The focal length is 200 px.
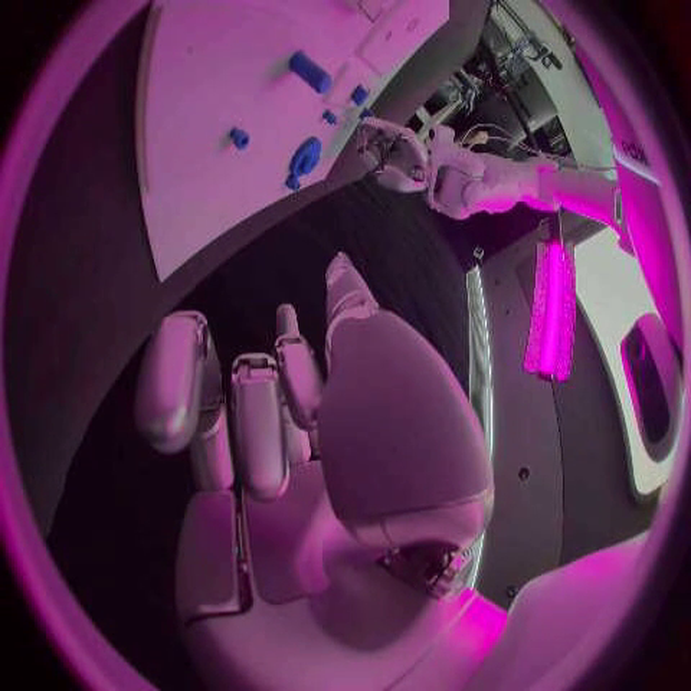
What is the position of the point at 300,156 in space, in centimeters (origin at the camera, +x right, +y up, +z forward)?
(-6.0, 22.7, 23.3)

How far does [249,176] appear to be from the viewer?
0.627 feet

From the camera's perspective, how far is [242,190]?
7.91 inches

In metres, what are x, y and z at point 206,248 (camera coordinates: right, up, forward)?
(-0.193, 0.112, 0.225)

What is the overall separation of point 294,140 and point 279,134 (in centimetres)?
3.9

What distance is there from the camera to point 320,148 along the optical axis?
0.25m

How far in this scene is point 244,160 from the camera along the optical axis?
16.0cm

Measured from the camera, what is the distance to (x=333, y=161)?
0.37 m

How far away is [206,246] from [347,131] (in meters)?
0.31

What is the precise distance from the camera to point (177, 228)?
0.467ft

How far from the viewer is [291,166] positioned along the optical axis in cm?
24.4

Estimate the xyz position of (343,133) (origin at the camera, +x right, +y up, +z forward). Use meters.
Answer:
(0.005, 0.327, 0.286)

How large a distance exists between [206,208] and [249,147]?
72mm

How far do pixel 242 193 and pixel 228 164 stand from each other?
63 mm

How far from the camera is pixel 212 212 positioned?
179 millimetres

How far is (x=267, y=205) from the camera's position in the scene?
286mm
